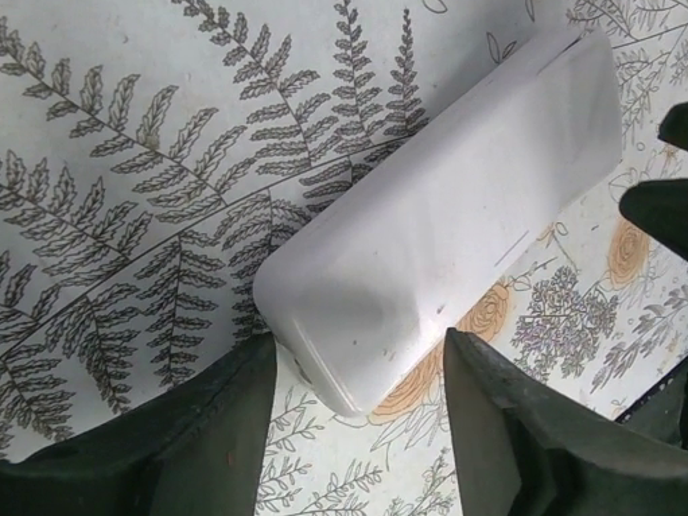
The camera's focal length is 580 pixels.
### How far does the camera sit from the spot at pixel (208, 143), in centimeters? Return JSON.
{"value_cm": 12.9}

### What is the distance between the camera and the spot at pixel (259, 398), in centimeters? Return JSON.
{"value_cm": 12.5}

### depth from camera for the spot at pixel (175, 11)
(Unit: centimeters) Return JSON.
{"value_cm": 11.8}

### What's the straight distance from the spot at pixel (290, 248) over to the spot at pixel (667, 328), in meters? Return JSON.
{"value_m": 0.276}

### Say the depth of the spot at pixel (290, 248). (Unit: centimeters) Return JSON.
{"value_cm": 14.1}

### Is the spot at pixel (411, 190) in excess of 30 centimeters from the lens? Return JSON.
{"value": false}

